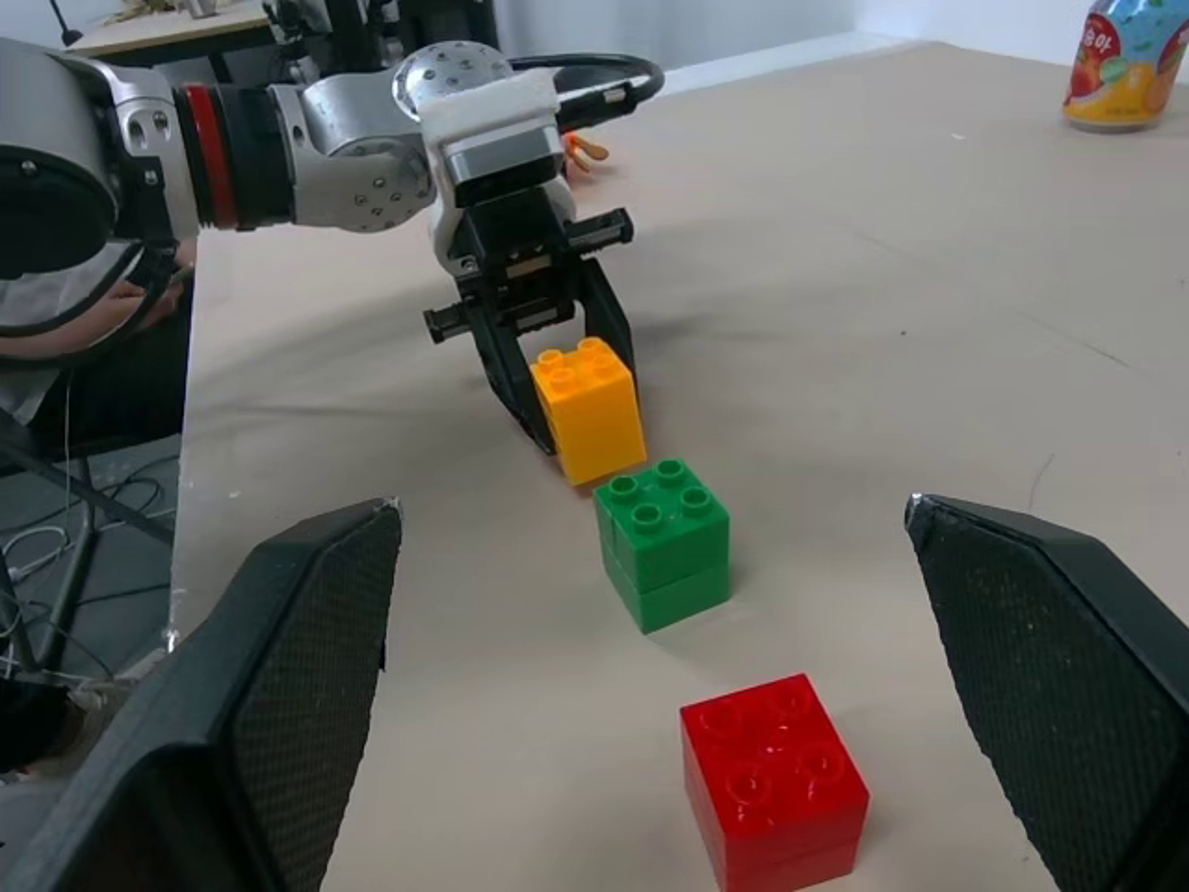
Find the real distance, not the image one, between the green cube at 662,524 and the red cube at 773,785. Measure in inches.
3.1 inches

Which is the far one, the red cube at 773,785 or the green cube at 662,524?
The green cube

How wide must the gripper open to fit around the green cube at 662,524 (inches)?
1.5 inches

